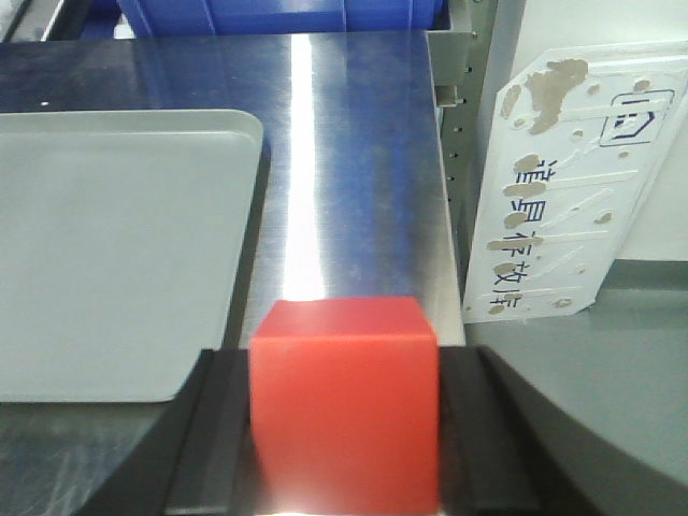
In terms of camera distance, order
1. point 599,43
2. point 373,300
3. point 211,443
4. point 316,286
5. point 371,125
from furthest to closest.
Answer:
point 599,43
point 371,125
point 316,286
point 373,300
point 211,443

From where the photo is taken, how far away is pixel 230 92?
1.456 ft

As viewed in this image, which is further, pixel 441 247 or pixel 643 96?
pixel 643 96

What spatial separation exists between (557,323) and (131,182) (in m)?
1.097

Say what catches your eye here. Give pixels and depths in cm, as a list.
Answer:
- small matte red cube (344,399): 9.2 cm

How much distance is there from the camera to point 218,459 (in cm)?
7.9

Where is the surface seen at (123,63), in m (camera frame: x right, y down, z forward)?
(-0.198, -0.159, 0.481)

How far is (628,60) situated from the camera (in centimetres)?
75.6

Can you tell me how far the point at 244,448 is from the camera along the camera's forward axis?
8.6cm

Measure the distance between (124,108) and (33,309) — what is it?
0.193 meters

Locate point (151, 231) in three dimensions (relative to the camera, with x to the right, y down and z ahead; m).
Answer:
(-0.126, -0.006, 0.350)

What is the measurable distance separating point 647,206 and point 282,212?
952 millimetres

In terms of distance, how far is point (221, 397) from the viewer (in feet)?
0.307

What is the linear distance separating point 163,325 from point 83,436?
6.8cm

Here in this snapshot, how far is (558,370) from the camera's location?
45.77 inches

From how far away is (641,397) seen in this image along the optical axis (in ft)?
3.663

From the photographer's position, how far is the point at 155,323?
1.003 feet

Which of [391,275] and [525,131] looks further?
[525,131]
